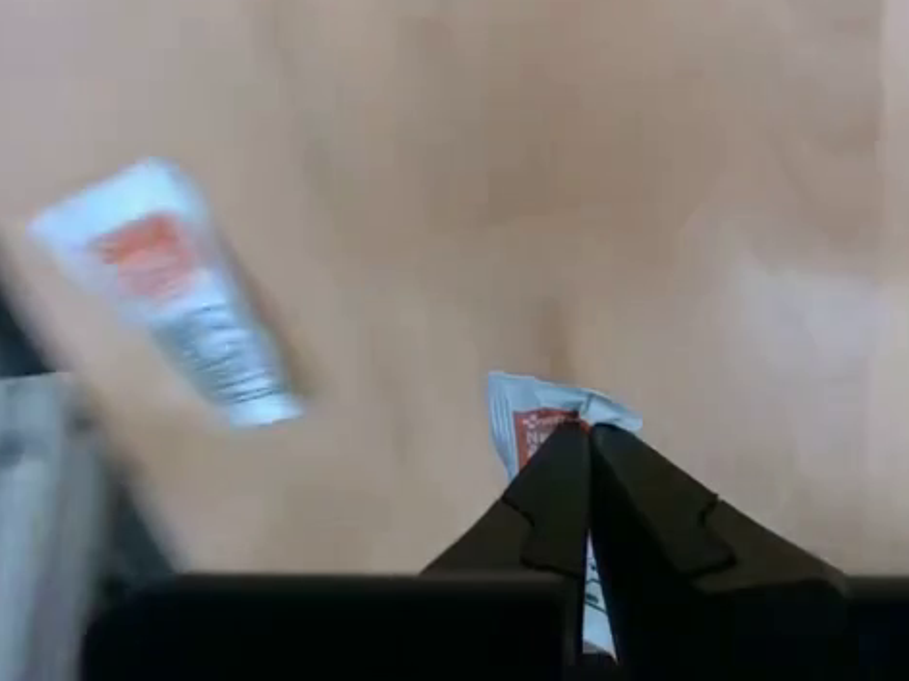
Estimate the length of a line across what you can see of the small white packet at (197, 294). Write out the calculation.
Actual size ≈ 5.8 cm
Endpoints: (90, 187), (287, 384)
Size in the image = √((287 - 90)² + (384 - 187)²) = 279 px
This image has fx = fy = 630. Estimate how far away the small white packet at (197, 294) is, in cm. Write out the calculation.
Depth = focal length × actual size / size in the image = 630 × 5.8 / 279 = 13.1 cm
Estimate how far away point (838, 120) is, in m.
0.105
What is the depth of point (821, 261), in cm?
11.6
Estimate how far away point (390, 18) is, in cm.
10.8
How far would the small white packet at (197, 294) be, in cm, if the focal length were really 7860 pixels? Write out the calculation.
Depth = focal length × actual size / size in the image = 7860 × 5.8 / 279 = 163.4 cm
